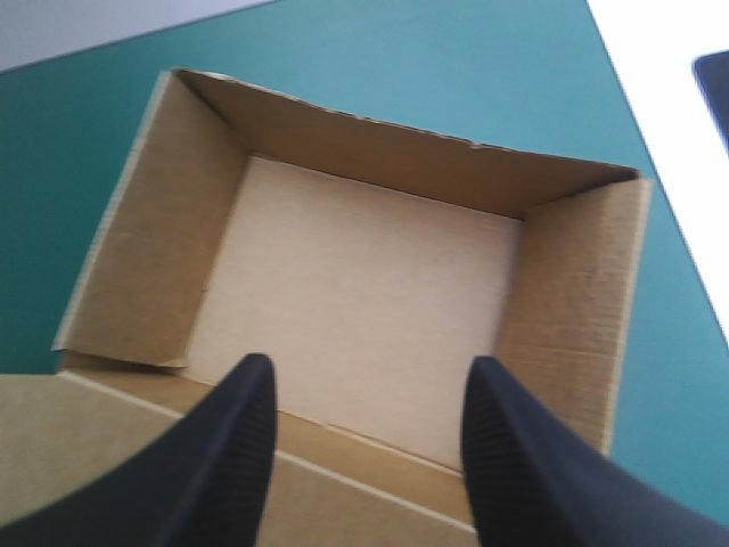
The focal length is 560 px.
[request] Can you tell how far point (x=311, y=326) is from the camera?
1. 0.407m
2. 0.044m
3. 0.194m
4. 0.093m
[reply] 1. 0.407m
[request] what depth is point (x=443, y=401) at
1. 0.075m
2. 0.379m
3. 0.129m
4. 0.221m
[reply] 2. 0.379m
[request] depth check: point (x=276, y=293) vs point (x=133, y=76), which is farther
1. point (x=276, y=293)
2. point (x=133, y=76)
[reply] 2. point (x=133, y=76)
[request] For this image, is the camera closer to point (x=183, y=180) or not, when compared with point (x=486, y=52)?
1. Yes
2. No
[reply] 1. Yes
[request] How far does point (x=386, y=409) lie from the point of view of this shot?
1. 0.189m
2. 0.383m
[reply] 2. 0.383m
[request] How far apart, point to point, are point (x=133, y=76) and point (x=486, y=52)?
1. 0.184m
2. 0.297m
[reply] 2. 0.297m
[request] What is the direct line distance between point (x=386, y=409) and point (x=311, y=326)?
1. 0.079m
2. 0.023m
3. 0.053m
4. 0.035m
[reply] 1. 0.079m
